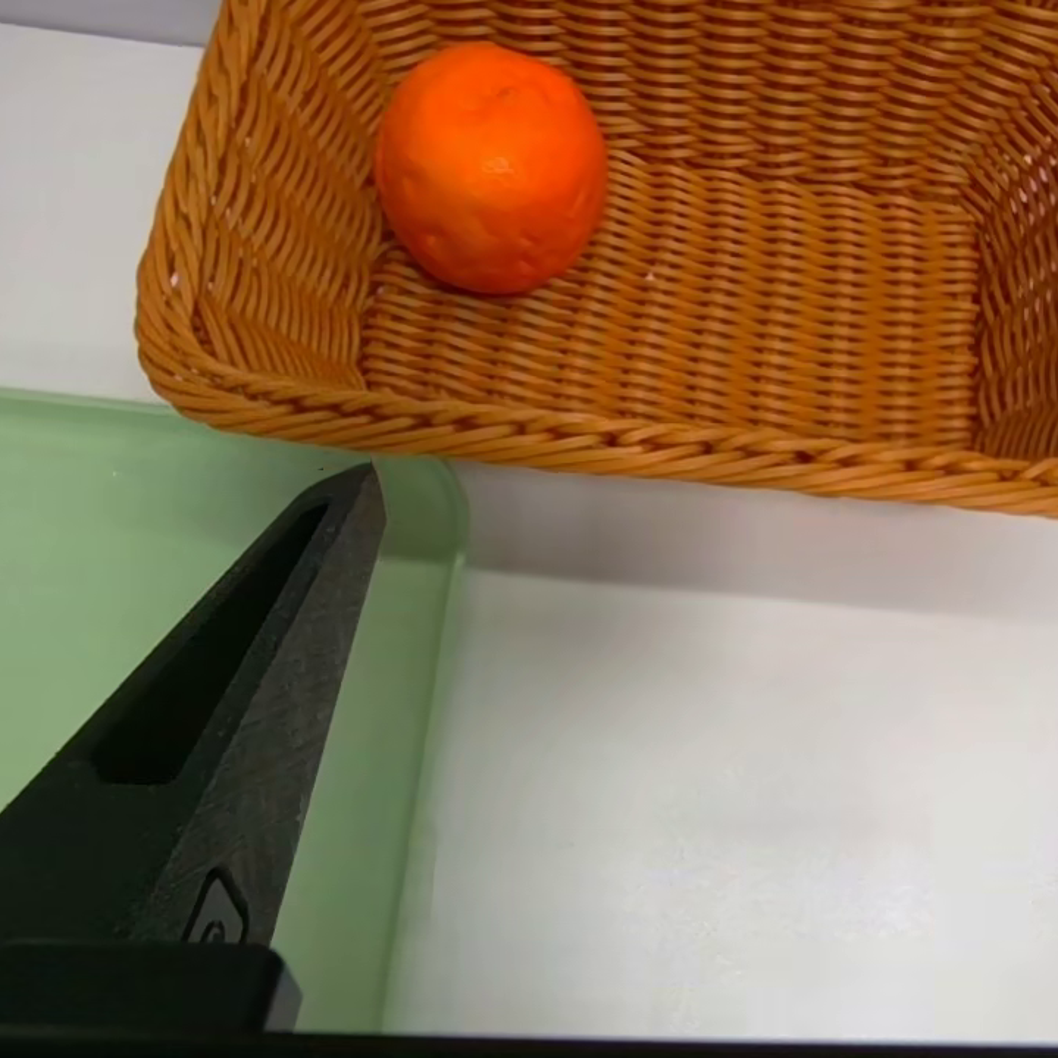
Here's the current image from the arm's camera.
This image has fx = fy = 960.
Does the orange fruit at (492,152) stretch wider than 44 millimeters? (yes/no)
yes
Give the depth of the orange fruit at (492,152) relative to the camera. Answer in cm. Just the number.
28.1
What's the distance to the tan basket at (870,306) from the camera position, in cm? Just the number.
35.6
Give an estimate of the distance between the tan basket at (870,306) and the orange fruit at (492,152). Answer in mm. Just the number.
151
